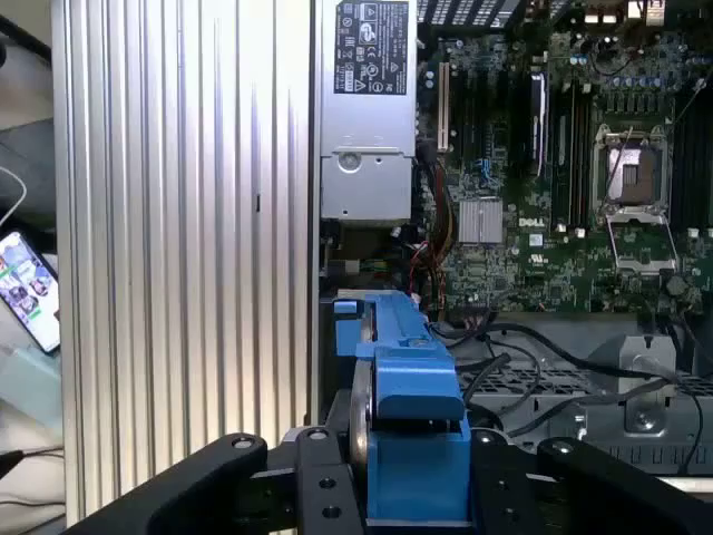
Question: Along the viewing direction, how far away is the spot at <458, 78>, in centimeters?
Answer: 44.4

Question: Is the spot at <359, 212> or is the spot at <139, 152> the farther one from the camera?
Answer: spot at <139, 152>

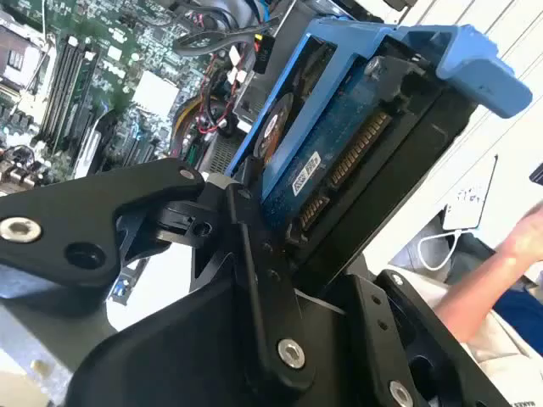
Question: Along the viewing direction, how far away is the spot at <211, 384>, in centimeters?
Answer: 6.1

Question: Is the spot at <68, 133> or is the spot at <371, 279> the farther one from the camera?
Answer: spot at <68, 133>

